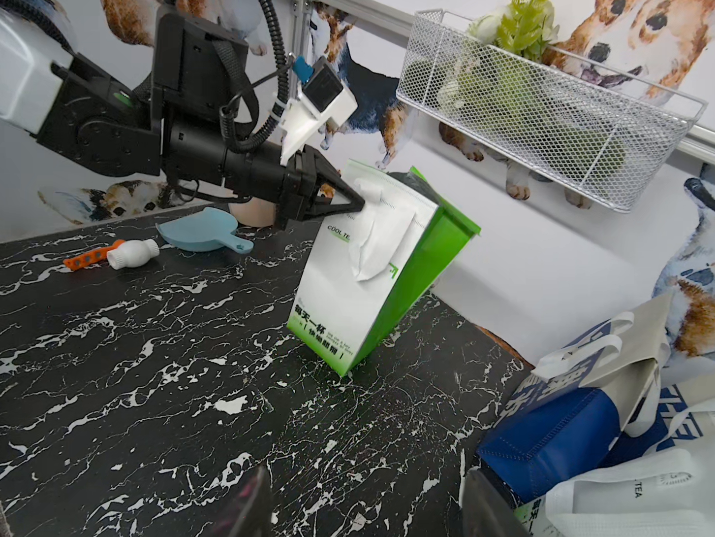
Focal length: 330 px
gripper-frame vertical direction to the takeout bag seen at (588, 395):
down
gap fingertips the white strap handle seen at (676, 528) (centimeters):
29.0
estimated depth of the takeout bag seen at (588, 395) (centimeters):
36.0
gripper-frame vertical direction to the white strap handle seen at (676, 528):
down
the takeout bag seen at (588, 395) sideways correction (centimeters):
right 23.6
